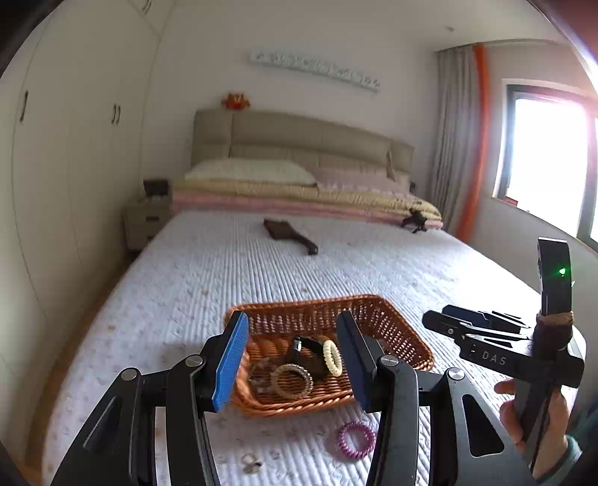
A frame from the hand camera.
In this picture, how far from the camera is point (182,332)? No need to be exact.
About 347 mm.
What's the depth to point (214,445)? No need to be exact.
About 188 mm.
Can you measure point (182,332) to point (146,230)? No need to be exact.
About 1411 mm.
